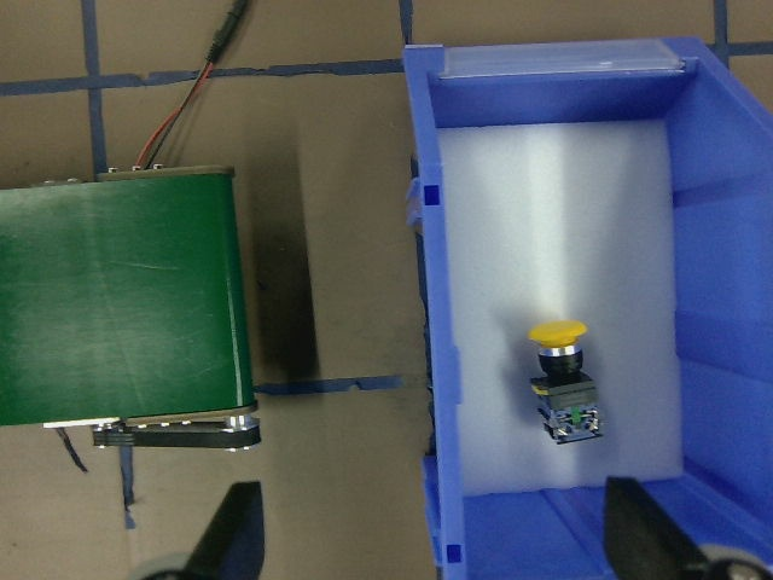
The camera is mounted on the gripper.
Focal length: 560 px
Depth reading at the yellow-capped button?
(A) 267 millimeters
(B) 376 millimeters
(B)
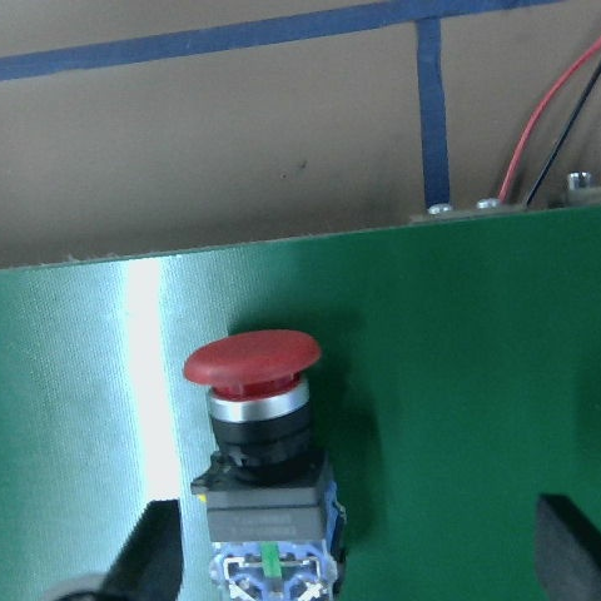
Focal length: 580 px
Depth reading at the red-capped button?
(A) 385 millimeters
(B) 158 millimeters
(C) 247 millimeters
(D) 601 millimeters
(B)
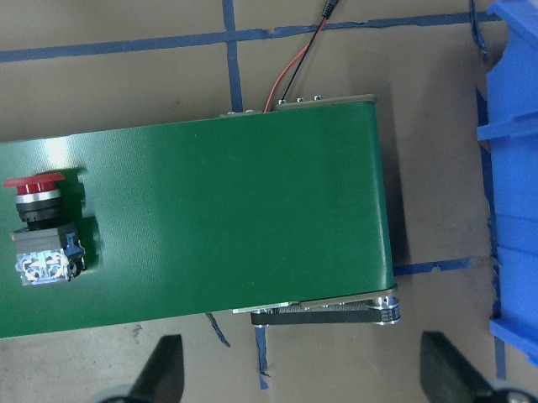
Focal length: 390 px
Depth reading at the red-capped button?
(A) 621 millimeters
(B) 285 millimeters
(B)
